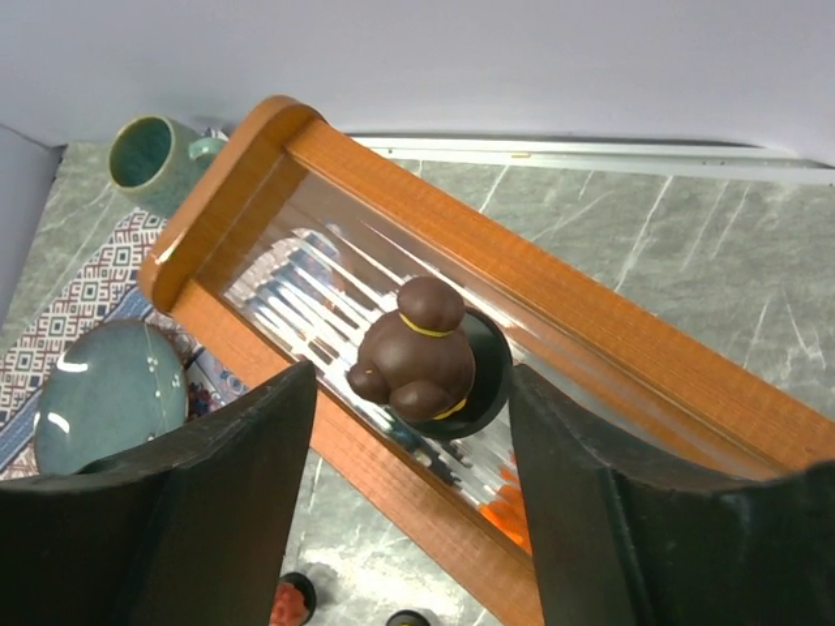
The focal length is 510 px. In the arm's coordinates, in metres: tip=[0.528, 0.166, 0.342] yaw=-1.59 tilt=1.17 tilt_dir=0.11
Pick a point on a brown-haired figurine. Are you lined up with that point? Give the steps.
Brown-haired figurine: at (415, 364)
Where the gripper would land, going straight down: (409, 374)
Offset right in the image ≈ 0.010 m
Offset up in the image ≈ -0.002 m
Image right, in the arm's axes = (cos(yaw), sin(yaw)) = (cos(-1.59), sin(-1.59)) = (-0.019, -1.000)
Image up, in the arm's axes = (-sin(yaw), cos(yaw)) = (1.000, -0.019)
Move = offset right · image right + offset up · image up = 0.010 · (-0.019, -1.000) + (-0.002) · (1.000, -0.019) = (-0.002, -0.010) m
New position = tip + move = (0.528, 0.166) + (-0.002, -0.010) = (0.526, 0.156) m
Length of the move = √((-0.002)² + (-0.010)²) = 0.010 m
Lined up (within 0.02 m)? 0.010 < 0.02, so yes
